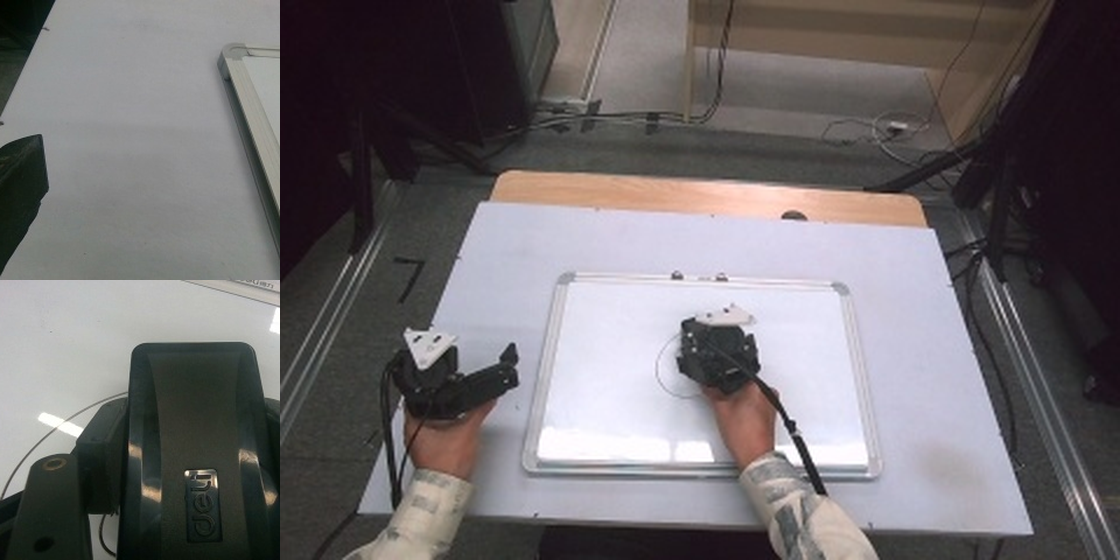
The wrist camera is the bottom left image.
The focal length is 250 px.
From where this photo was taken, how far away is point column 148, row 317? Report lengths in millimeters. 149mm
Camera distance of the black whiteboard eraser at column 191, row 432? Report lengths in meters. 0.080m
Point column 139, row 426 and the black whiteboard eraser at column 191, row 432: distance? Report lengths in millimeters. 17mm
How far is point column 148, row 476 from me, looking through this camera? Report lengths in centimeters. 7.6cm
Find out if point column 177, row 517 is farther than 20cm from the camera No
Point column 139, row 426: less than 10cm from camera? Yes
